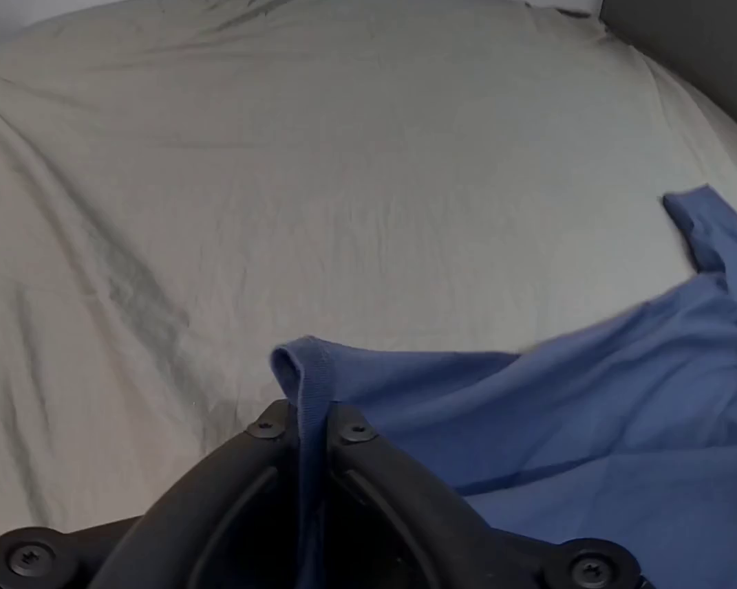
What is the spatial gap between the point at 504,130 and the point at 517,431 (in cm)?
35.8

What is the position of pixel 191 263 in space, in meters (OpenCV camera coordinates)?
(-0.132, -0.021, 0.272)

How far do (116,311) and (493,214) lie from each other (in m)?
0.319

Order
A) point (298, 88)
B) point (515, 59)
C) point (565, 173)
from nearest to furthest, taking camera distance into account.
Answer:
1. point (565, 173)
2. point (298, 88)
3. point (515, 59)

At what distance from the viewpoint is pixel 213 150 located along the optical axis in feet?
1.164

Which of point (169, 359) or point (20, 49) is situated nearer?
point (169, 359)

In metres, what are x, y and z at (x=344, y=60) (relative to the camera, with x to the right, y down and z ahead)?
(-0.029, -0.346, 0.510)

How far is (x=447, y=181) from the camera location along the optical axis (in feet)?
1.185

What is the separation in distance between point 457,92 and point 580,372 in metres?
0.406

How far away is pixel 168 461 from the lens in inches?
7.50

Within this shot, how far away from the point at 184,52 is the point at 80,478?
2.036 feet

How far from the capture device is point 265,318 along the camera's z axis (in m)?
0.255

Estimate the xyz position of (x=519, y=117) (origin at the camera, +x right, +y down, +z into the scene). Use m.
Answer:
(0.206, -0.226, 0.461)

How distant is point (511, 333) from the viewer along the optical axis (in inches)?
10.62

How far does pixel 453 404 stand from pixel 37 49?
3.427ft

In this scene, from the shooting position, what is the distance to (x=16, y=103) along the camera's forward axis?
0.397 m

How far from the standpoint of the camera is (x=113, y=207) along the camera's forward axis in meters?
0.295

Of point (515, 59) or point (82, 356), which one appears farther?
point (515, 59)

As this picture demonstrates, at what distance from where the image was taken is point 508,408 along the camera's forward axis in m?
0.221

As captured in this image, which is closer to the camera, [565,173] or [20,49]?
[565,173]

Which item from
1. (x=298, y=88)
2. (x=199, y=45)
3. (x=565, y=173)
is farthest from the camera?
(x=199, y=45)

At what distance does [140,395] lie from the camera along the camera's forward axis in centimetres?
20.8

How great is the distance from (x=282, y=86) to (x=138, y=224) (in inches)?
10.89
